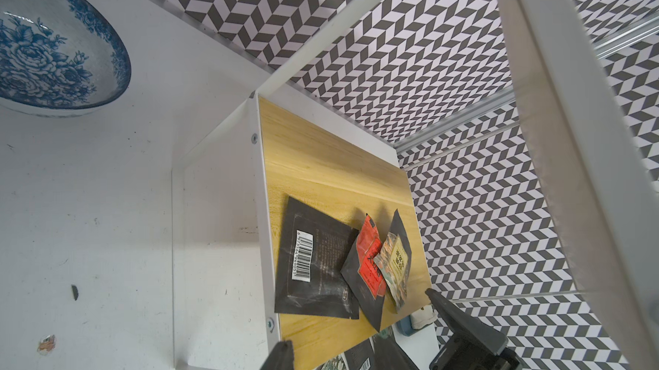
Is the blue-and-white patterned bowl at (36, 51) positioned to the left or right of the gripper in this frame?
To bring the tool in line with the blue-and-white patterned bowl at (36, 51), nudge it left.
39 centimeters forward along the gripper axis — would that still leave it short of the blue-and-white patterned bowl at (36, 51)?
no
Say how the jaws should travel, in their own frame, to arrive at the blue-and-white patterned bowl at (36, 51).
The TCP reaches the blue-and-white patterned bowl at (36, 51) after a tool-frame translation of 24.5 centimeters left, 10.0 centimeters up and 18.6 centimeters forward.
